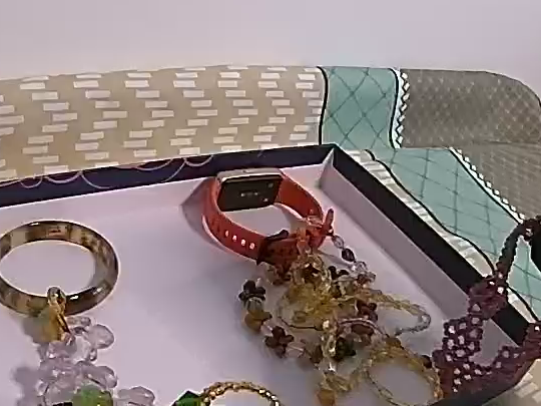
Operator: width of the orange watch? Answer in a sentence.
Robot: The breadth of the orange watch is about 2.7 inches.
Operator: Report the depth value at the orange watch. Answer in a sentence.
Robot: The camera sees the orange watch at a depth of 13.7 inches.
